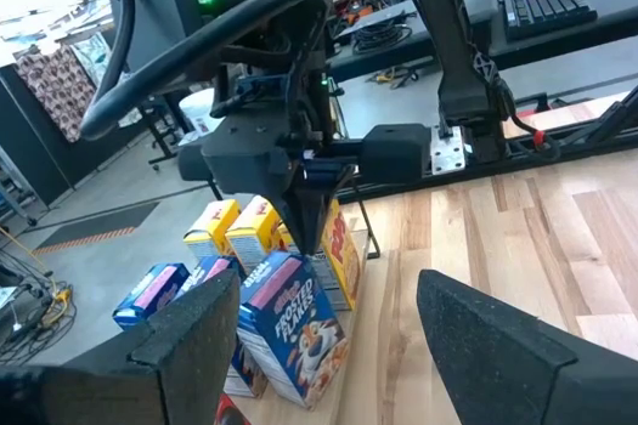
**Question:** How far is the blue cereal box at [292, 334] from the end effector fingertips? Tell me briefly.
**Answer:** Estimated at 224mm.

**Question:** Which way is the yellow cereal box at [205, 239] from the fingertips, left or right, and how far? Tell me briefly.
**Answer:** Approximately 106mm to the left.

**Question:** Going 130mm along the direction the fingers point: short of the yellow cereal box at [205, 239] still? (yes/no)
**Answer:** yes

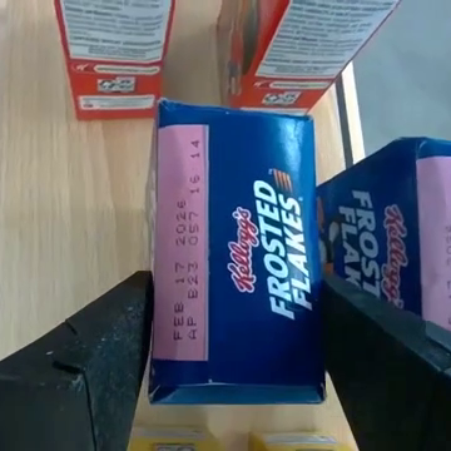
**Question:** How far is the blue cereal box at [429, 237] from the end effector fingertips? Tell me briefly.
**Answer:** Estimated at 51mm.

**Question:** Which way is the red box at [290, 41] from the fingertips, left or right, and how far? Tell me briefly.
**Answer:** Approximately 22mm to the right.

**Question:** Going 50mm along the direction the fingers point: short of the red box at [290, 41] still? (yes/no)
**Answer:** yes

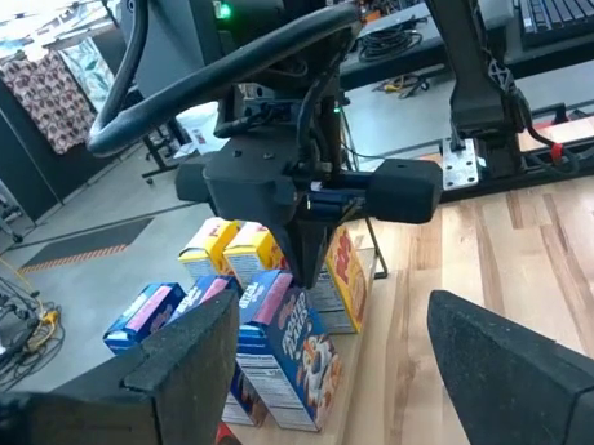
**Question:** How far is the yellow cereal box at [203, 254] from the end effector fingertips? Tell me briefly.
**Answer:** Estimated at 333mm.

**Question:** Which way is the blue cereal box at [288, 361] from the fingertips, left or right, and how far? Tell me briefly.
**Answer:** Approximately 17mm to the left.

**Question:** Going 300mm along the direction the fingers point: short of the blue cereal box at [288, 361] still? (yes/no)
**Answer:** no

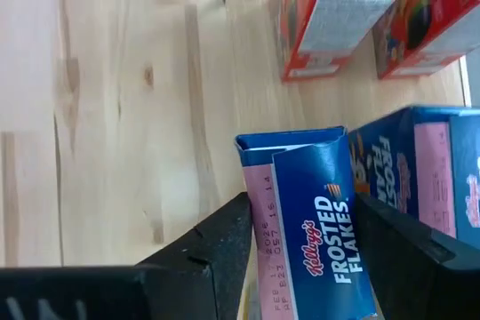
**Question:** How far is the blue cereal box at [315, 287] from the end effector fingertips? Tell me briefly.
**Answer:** Estimated at 28mm.

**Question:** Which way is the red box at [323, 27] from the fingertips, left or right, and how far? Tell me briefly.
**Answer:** Approximately 9mm to the right.

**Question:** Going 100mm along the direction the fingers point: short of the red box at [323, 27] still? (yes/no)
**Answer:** no

